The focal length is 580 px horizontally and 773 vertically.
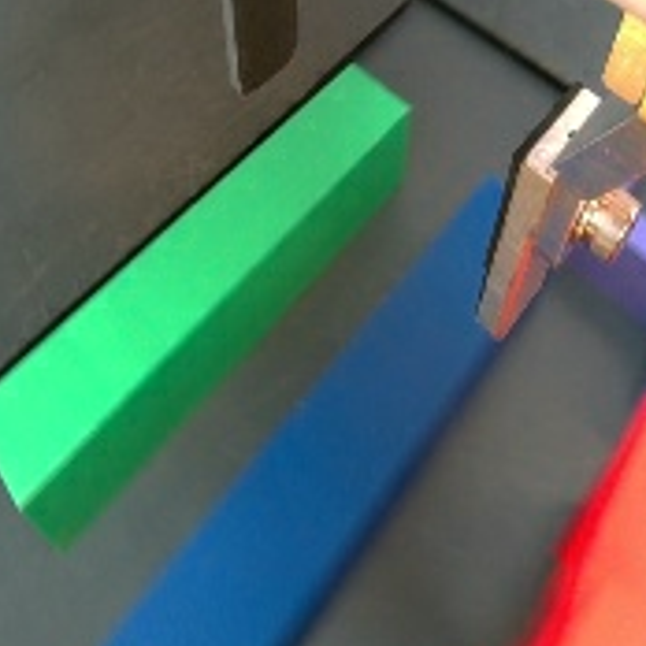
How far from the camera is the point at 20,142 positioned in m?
0.24

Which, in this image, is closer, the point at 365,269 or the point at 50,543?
the point at 50,543

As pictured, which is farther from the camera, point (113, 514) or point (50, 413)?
point (113, 514)

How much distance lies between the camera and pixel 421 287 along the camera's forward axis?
8.73 inches

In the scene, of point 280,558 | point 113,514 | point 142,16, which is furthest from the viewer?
point 142,16

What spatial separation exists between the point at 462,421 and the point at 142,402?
0.410 ft

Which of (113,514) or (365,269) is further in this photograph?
(365,269)

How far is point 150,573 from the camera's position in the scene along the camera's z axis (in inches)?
8.47

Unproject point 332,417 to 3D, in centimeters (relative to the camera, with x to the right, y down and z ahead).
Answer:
(0.3, 2.4, 20.0)

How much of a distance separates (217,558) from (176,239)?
9.9 centimetres

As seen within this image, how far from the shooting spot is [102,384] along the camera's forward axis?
207 mm

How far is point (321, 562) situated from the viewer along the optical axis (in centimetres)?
17.9

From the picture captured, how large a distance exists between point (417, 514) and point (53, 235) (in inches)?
6.85

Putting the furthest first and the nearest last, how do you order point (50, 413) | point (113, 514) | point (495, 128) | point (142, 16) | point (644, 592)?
point (495, 128)
point (142, 16)
point (113, 514)
point (50, 413)
point (644, 592)

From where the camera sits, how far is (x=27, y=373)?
209 millimetres

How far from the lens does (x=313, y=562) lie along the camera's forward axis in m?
0.18

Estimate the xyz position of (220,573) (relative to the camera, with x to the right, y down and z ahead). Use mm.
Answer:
(-31, 56, 178)

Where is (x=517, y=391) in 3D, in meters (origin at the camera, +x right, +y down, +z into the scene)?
(0.082, 0.022, 0.244)

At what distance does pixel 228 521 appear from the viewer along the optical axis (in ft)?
0.61

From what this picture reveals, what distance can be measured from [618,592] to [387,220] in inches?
7.48

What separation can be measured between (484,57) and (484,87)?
0.80 inches

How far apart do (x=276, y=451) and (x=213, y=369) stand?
0.187 feet

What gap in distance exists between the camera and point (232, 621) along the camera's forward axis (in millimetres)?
172
